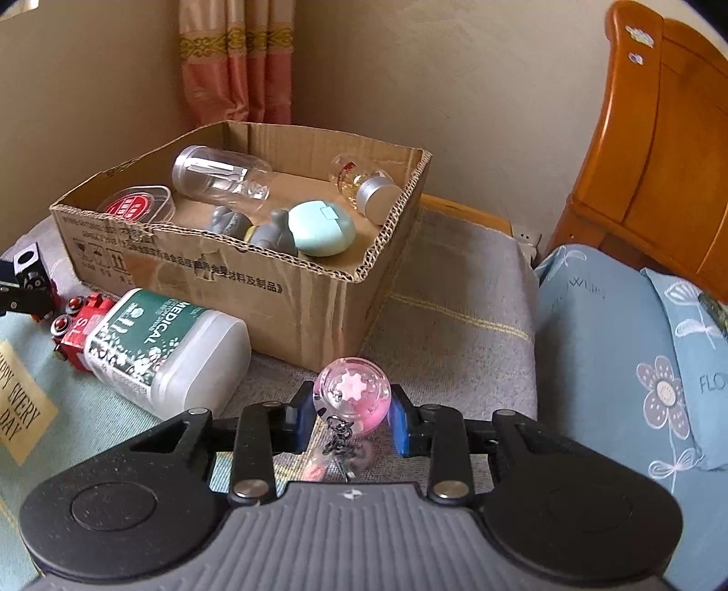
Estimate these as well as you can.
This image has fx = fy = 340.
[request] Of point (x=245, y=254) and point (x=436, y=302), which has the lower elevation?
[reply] Point (x=436, y=302) is lower.
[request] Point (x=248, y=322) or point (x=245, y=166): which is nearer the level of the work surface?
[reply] It's point (x=248, y=322).
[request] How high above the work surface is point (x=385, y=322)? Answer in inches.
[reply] Its height is 0.0 in.
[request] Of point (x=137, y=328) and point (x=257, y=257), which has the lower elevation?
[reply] Point (x=137, y=328) is lower.
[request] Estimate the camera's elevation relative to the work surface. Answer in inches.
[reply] The camera is at 6.7 in.
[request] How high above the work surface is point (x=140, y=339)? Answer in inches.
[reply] It's 1.7 in up.
